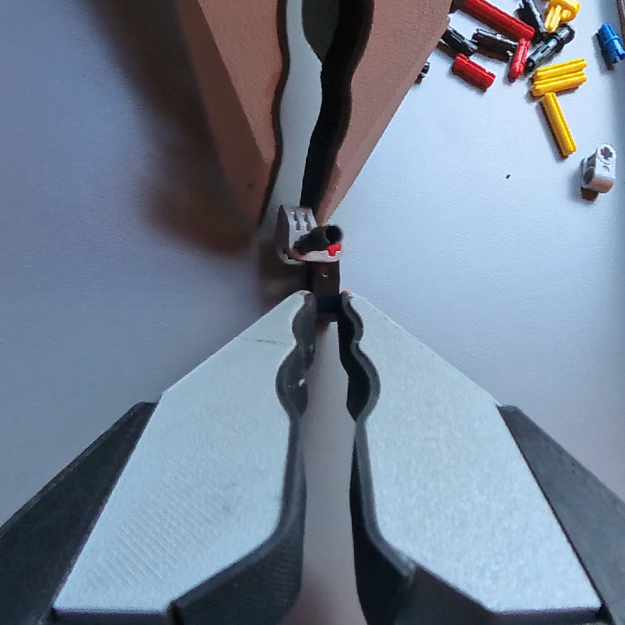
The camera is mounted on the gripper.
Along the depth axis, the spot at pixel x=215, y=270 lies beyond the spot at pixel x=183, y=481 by 0.078 metres.
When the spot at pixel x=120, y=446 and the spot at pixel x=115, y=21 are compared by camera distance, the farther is the spot at pixel x=115, y=21.
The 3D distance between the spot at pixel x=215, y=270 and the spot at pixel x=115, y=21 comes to 0.083 metres.
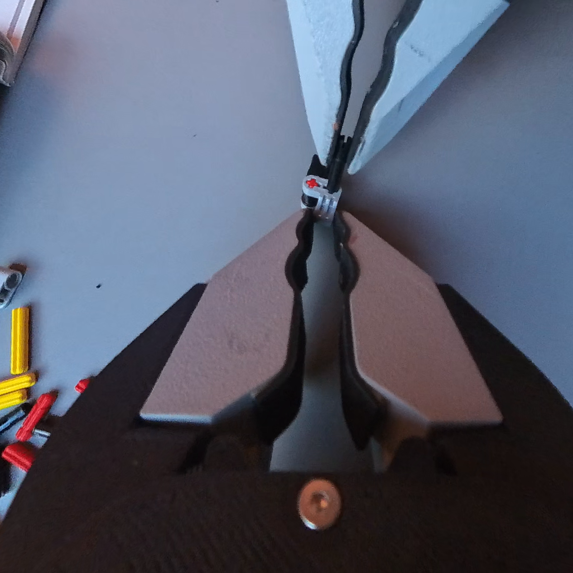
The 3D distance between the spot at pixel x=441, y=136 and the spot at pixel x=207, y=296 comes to 0.131 metres.
